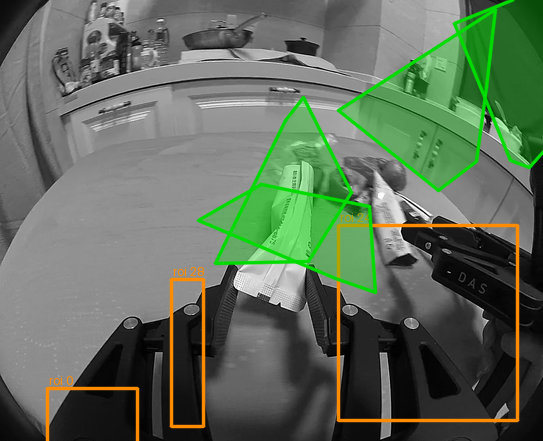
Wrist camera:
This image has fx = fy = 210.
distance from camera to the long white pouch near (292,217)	13.1 cm
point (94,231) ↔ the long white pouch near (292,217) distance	21.9 cm
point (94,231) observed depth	17.3 cm
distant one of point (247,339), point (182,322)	point (247,339)
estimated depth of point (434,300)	14.6 cm
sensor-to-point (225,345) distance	11.6 cm
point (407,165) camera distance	40.6 cm
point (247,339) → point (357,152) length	40.4 cm
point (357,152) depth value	40.1 cm
